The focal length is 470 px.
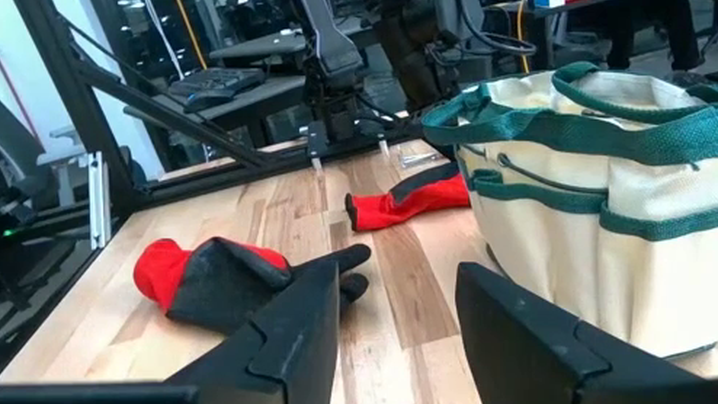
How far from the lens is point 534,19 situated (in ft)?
7.46

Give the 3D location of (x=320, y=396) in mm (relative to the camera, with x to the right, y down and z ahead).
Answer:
(-7, 34, 81)

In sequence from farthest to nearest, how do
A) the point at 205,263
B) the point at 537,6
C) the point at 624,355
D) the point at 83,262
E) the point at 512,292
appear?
the point at 537,6
the point at 83,262
the point at 205,263
the point at 512,292
the point at 624,355

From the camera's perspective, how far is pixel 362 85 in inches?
28.28

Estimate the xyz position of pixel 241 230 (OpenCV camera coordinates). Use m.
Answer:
(-0.145, 0.035, 0.584)

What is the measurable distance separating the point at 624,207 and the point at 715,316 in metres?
0.09

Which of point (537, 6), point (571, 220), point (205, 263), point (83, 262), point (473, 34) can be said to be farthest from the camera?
point (537, 6)

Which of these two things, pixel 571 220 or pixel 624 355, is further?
pixel 571 220

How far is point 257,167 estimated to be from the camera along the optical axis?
2.440 ft

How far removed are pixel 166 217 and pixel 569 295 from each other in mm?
582

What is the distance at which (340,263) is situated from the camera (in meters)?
0.41

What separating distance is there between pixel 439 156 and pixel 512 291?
0.57m

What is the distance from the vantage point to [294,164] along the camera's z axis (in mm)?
737

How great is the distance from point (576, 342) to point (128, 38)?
3.24m

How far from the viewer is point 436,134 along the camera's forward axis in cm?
27.7

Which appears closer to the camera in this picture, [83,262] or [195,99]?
[83,262]

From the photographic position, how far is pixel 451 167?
0.53 metres

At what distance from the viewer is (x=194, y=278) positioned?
1.427 feet

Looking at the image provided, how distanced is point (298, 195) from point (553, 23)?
6.945 feet

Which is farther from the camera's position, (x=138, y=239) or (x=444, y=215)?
(x=138, y=239)

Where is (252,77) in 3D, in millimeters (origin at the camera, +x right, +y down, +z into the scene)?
(-276, -322, 1211)

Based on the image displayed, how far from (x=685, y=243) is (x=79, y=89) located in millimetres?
705

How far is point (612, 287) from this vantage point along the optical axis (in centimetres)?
25.2
